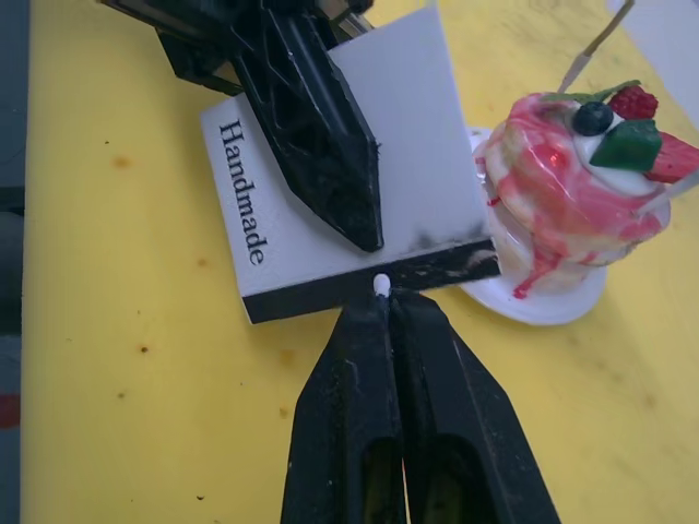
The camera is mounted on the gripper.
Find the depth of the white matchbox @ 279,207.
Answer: 13.5 cm.
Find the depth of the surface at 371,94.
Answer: 12.1 cm.
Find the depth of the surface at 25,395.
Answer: 13.3 cm.
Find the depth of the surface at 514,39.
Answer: 34.0 cm.
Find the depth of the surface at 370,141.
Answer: 11.9 cm.
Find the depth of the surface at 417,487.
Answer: 6.3 cm.
